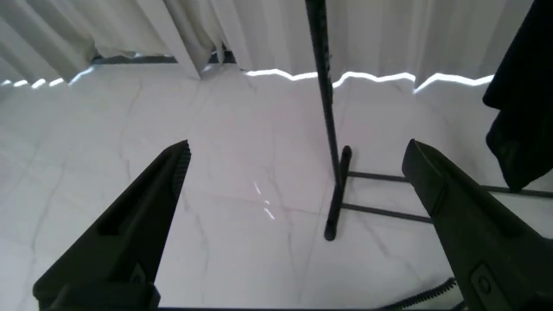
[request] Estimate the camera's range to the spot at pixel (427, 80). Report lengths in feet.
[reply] 4.4
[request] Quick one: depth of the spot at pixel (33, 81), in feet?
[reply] 7.2
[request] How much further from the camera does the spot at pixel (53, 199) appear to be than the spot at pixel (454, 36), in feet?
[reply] 0.6
